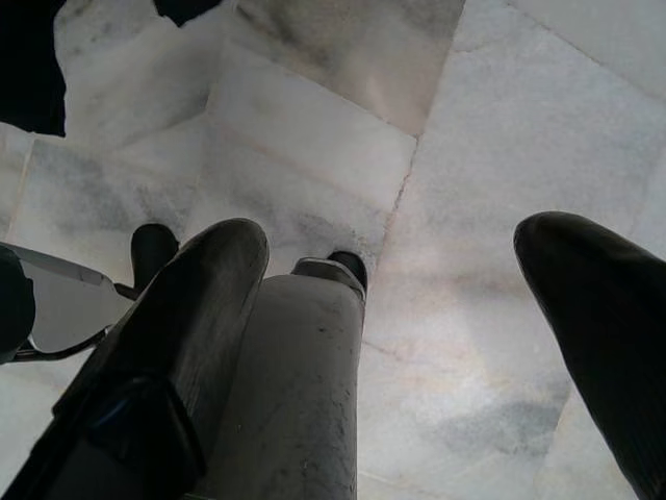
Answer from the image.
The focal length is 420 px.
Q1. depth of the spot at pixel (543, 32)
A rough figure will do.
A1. The spot at pixel (543, 32) is at a depth of 537 millimeters.

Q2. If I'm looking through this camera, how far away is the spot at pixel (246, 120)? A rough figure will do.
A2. The distance from the camera to the spot at pixel (246, 120) is 556 millimeters.

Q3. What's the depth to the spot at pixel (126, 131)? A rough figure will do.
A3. The camera's distance to the spot at pixel (126, 131) comes out to 563 millimeters.

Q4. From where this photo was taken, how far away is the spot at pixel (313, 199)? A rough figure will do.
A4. The distance between the lens and the spot at pixel (313, 199) is 564 millimeters.

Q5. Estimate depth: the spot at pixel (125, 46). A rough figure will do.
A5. In this image, the depth of the spot at pixel (125, 46) is roughly 551 millimeters.

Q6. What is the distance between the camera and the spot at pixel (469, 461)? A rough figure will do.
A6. In camera coordinates, the spot at pixel (469, 461) has a depth of 610 millimeters.

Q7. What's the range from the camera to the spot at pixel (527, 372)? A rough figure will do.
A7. The distance from the camera to the spot at pixel (527, 372) is 592 millimeters.

